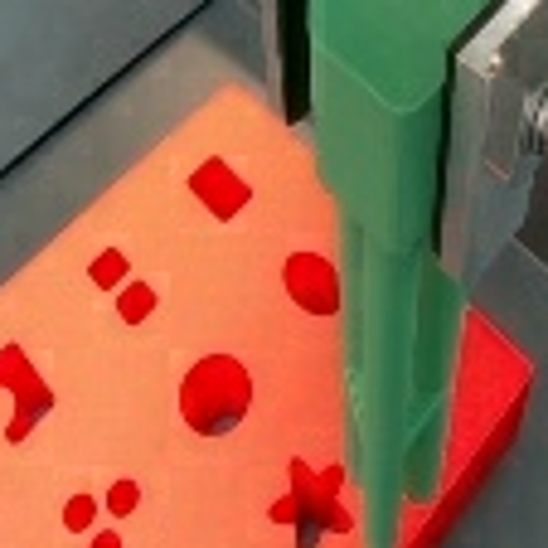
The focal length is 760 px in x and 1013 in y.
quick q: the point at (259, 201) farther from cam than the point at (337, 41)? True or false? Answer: True.
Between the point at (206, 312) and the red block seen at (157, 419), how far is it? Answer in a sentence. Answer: As the crow flies, the red block seen at (157, 419) to the point at (206, 312) is 5.0 centimeters.
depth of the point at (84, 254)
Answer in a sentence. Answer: The distance between the lens and the point at (84, 254) is 41.9 centimeters.
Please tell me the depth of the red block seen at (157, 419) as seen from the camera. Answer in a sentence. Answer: The range from the camera to the red block seen at (157, 419) is 36.8 centimeters.
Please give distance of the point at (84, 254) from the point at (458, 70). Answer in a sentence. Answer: Measured in 3D, the distance from the point at (84, 254) to the point at (458, 70) is 33.4 centimeters.
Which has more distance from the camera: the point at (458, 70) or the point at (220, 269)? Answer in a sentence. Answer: As for the point at (220, 269) and the point at (458, 70), the farther away is the point at (220, 269).
